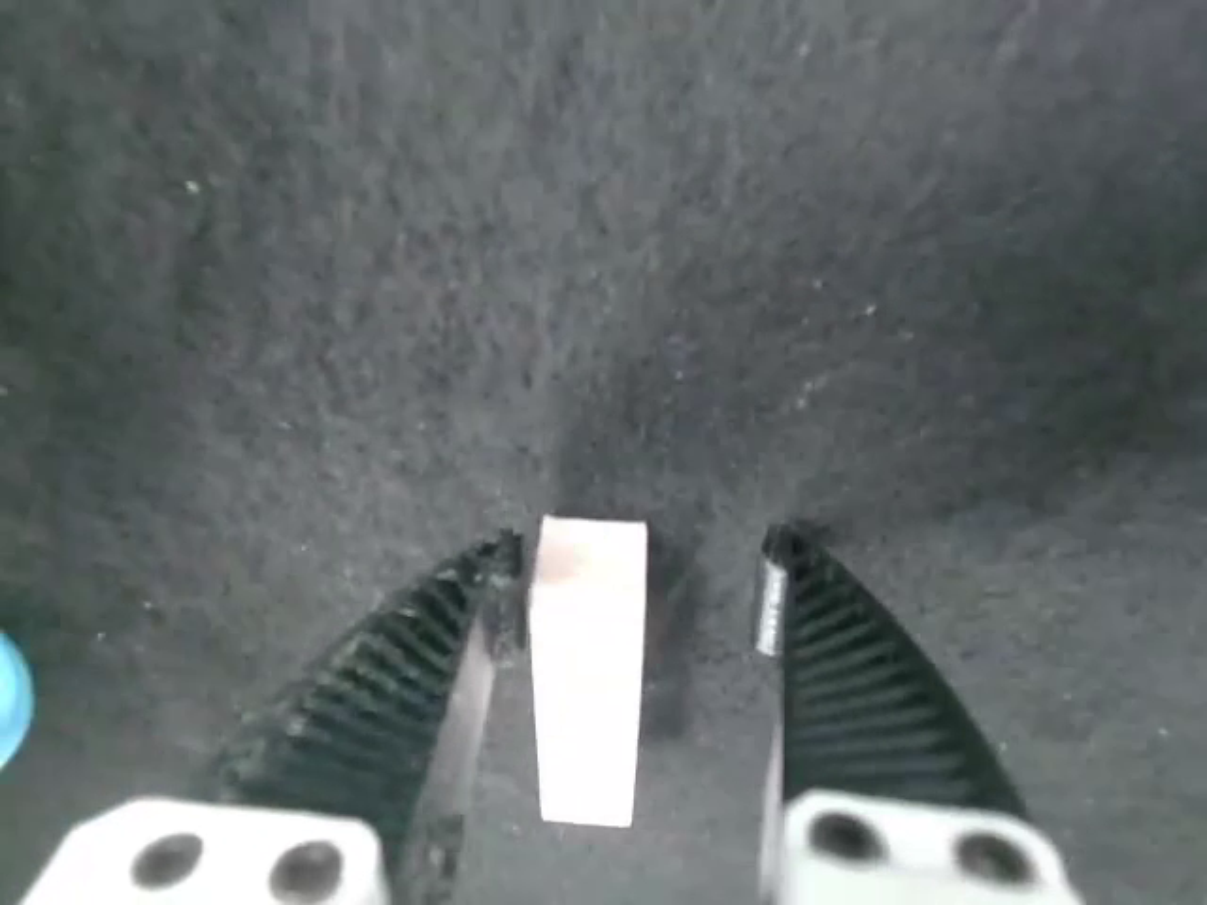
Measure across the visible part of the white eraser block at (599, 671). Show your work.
Real size ≈ 1.6 cm
Edge pixels: (532, 670), (642, 672)
Size in pixels = √((642 - 532)² + (672 - 670)²) = 110 px
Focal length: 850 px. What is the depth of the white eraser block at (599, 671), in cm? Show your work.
Depth = focal length × real size / size in pixels = 850 × 1.6 / 110 = 12.4 cm
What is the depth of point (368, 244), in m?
0.105
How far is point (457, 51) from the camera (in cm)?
9.1
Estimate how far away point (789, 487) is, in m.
0.121
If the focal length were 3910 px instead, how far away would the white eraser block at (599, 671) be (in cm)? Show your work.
Depth = focal length × real size / size in pixels = 3910 × 1.6 / 110 = 56.9 cm
